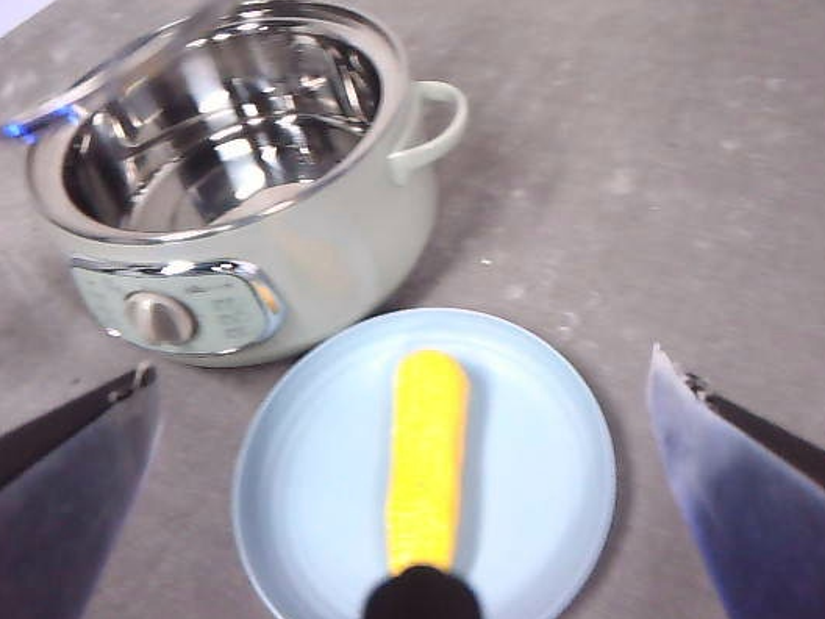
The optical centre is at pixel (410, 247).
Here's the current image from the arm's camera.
Operator: Provide the 3D position vector of the knob in the camera's frame, axes x right, y down, z forward, in centimeters.
Robot: (-13.6, 3.9, 38.2)
Operator: Output the position of the corn relative to the camera: x, y, z in centimeters, axes x right, y down, z forward.
Robot: (1.1, 7.6, 38.3)
